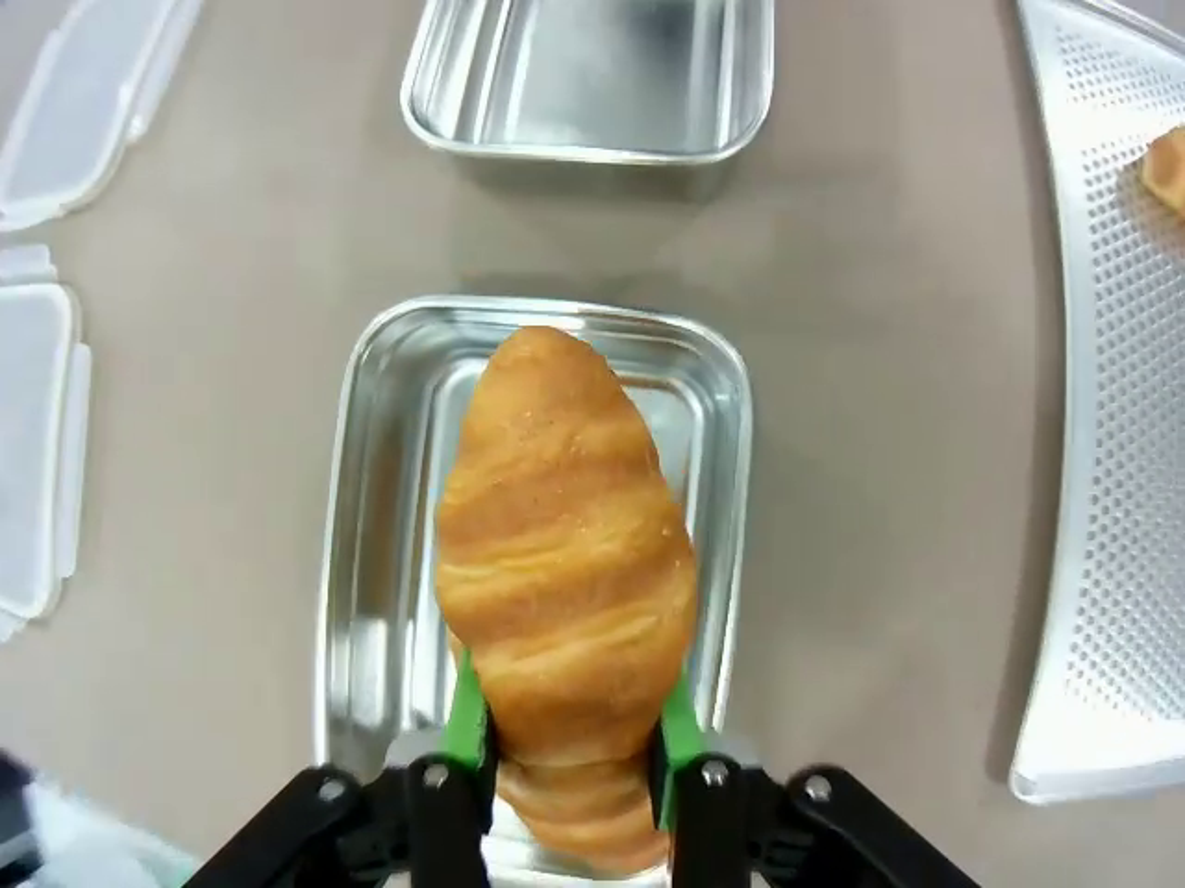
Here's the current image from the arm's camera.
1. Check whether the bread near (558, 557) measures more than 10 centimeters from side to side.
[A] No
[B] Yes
A
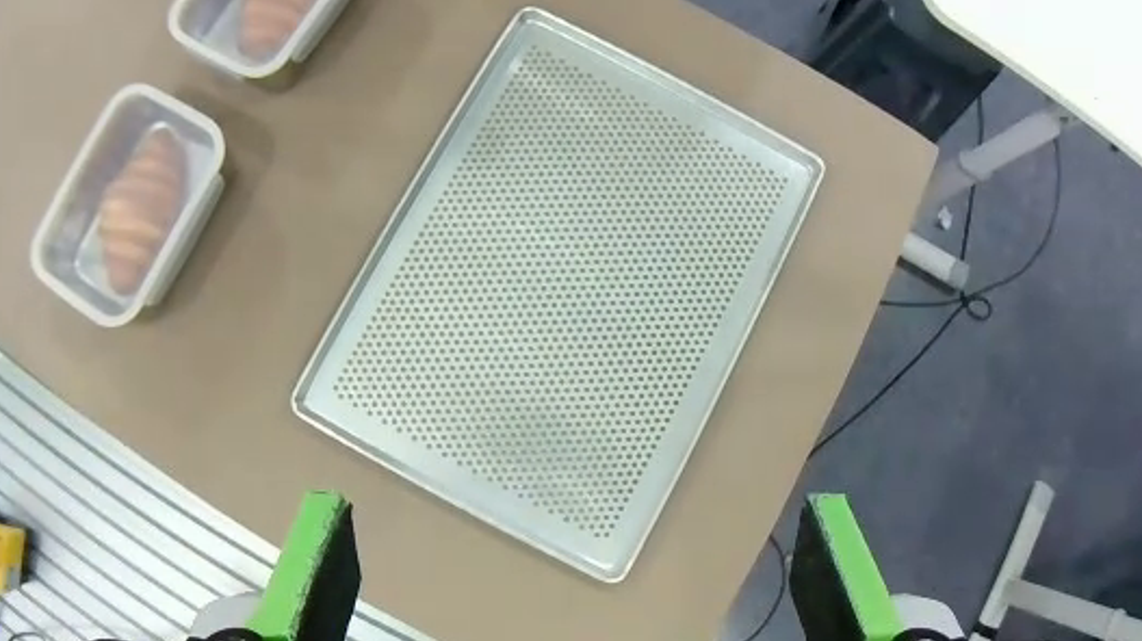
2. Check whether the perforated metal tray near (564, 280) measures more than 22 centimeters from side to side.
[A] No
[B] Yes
B
